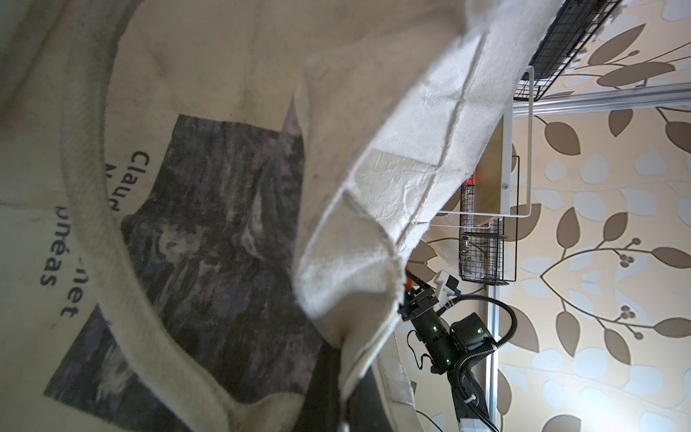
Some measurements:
the point at (447, 362)/the point at (249, 370) farther from lens: point at (447, 362)
sensor-to-point at (617, 332) distance (cm): 63.9
the point at (592, 405) depth from viewpoint (cm): 64.2
the point at (624, 261) depth estimate (cm): 64.9
distance camera to the point at (613, 236) (cm): 66.2
depth reading for the point at (583, 244) (cm): 68.1
